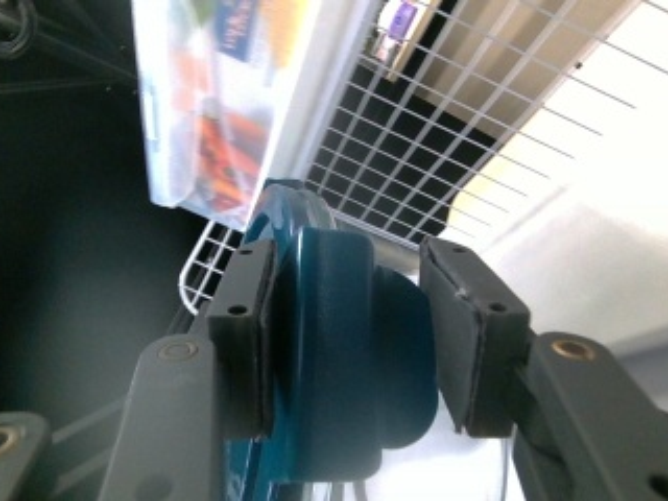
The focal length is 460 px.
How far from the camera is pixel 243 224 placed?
0.937ft

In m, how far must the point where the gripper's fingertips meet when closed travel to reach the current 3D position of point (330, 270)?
0.026

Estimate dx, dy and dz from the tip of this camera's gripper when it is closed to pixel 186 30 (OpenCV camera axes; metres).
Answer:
(-0.060, -0.091, 0.058)

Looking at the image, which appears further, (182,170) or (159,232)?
(159,232)

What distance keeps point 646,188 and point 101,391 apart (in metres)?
1.332

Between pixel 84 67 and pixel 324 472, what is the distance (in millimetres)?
1695

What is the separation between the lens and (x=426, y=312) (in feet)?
0.333

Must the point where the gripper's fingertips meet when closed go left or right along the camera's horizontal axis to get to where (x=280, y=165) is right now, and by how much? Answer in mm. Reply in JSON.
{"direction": "left", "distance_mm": 27}

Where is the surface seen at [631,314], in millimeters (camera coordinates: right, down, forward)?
(141, 30, 222)

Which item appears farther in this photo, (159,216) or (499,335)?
(159,216)

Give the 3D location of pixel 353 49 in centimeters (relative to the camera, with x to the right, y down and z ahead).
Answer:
(0.7, -7.3, 16.4)

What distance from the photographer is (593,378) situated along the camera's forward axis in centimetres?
6.4

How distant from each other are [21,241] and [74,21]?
0.721m

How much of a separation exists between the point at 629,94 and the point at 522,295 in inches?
5.57

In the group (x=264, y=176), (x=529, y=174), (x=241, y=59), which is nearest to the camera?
(x=241, y=59)

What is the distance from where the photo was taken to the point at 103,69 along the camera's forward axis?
1.431 metres

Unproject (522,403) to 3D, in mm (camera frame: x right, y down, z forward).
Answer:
(30, 25, 75)

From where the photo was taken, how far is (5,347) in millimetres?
1122

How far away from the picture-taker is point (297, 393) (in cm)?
8.0

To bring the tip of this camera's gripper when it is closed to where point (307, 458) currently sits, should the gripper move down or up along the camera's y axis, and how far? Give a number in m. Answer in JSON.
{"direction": "down", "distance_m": 0.030}

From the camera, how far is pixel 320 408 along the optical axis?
0.262ft

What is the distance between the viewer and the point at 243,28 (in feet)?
0.546

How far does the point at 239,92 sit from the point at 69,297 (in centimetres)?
128.0

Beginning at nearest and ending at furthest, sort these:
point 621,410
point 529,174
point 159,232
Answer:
point 621,410 < point 529,174 < point 159,232

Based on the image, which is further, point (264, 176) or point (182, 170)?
point (182, 170)

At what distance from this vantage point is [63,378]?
1.175 metres

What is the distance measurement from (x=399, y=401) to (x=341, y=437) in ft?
0.061
